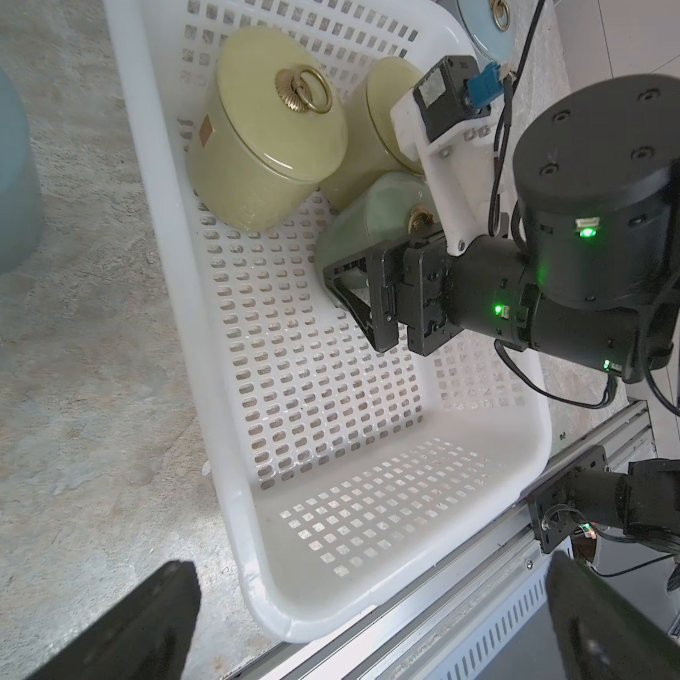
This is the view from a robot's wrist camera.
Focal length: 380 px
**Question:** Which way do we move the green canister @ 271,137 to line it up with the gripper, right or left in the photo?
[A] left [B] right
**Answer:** [B]

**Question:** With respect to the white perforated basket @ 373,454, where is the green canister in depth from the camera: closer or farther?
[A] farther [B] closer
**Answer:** [B]

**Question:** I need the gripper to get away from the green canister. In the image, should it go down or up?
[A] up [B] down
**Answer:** [B]

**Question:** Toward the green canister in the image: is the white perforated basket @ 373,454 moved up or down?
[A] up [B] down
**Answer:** [A]

